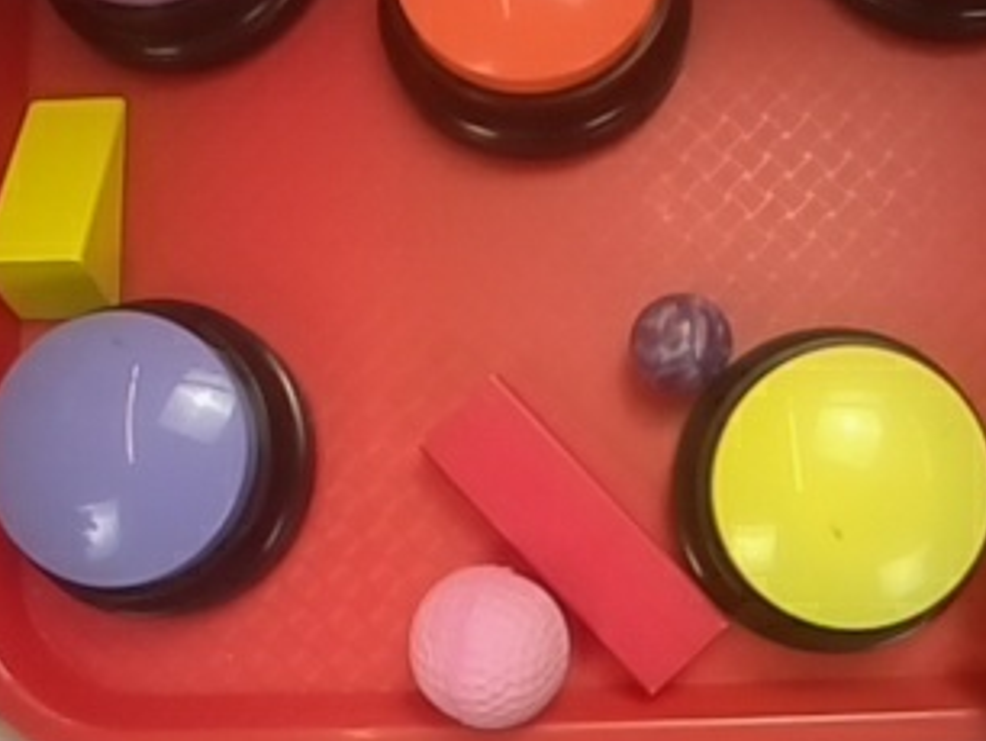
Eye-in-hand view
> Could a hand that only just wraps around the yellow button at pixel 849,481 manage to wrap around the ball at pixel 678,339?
yes
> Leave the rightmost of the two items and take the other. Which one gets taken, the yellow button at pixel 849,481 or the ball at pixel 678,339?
the ball
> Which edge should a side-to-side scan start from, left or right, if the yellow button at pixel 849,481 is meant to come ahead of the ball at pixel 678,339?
right
